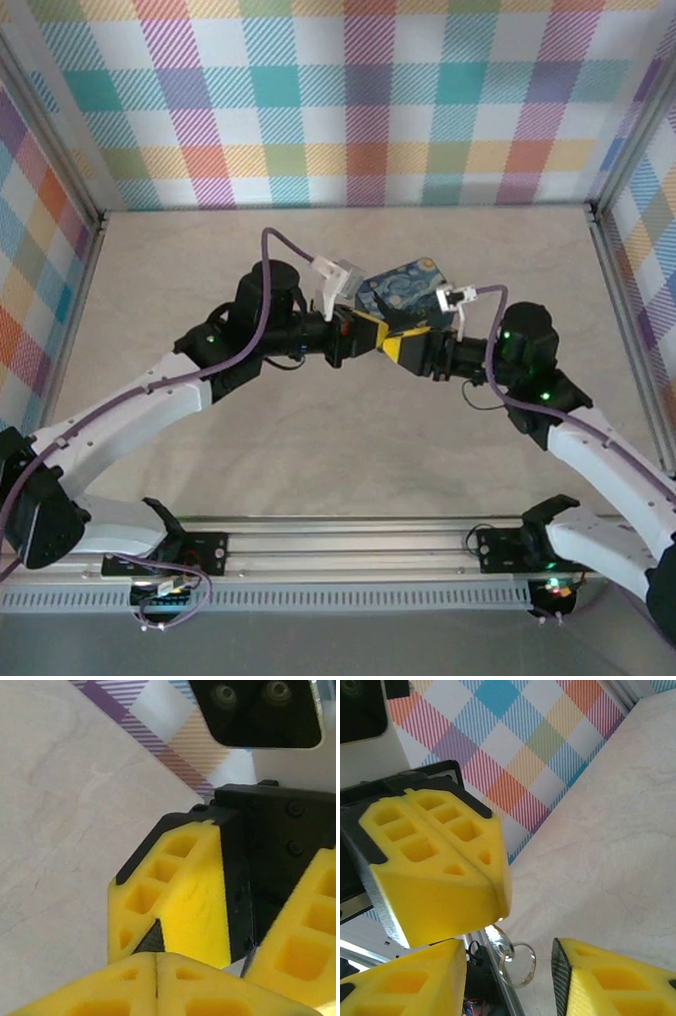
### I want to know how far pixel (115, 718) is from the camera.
Pixel (115, 718) sits about 0.716 metres away.

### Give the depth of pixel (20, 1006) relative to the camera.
0.349 metres from the camera.

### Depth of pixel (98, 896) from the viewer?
Roughly 0.448 metres from the viewpoint.

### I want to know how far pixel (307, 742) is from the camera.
It's about 0.130 metres away.

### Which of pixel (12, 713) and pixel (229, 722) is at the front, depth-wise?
That would be pixel (229, 722).

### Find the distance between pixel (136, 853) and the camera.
Close to 0.145 metres.

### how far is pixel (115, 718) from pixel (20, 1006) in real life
Looks like 0.512 metres.

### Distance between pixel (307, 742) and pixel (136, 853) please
Close to 0.067 metres.

